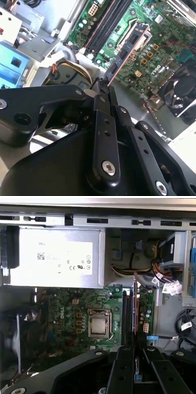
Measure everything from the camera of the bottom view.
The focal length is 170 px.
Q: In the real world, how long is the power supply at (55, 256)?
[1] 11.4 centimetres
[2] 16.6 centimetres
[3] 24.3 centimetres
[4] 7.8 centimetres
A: 1
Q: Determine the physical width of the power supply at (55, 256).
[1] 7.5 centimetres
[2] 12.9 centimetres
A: 1
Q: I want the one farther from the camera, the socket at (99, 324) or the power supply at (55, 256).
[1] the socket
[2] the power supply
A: 1
